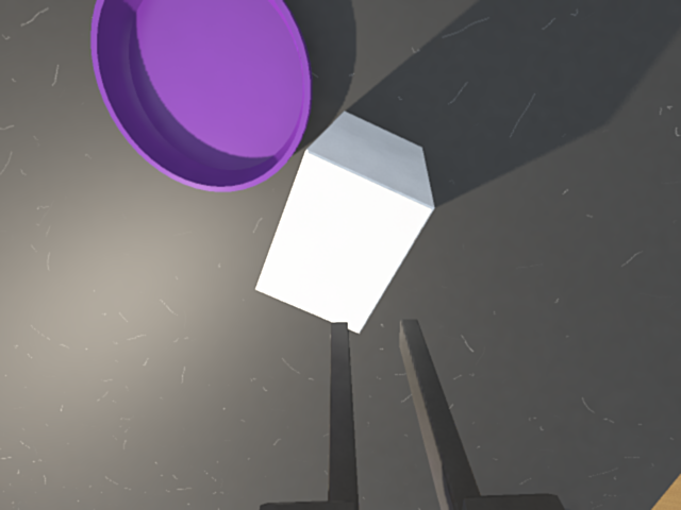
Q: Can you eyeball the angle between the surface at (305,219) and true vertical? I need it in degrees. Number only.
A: 90
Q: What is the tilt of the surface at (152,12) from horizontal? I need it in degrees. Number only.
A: 0
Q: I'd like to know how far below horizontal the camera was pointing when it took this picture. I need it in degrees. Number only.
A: 60
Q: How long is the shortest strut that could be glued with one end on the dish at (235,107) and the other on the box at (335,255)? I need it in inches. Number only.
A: 0.6
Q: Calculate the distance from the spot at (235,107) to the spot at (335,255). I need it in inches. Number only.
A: 4.9
